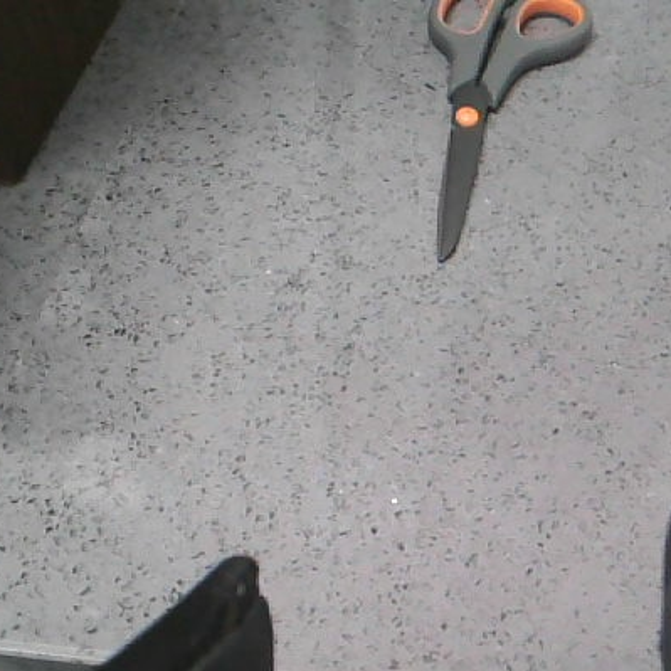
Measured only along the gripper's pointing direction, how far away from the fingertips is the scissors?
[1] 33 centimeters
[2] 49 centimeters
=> 1
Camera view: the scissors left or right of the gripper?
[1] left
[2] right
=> 2
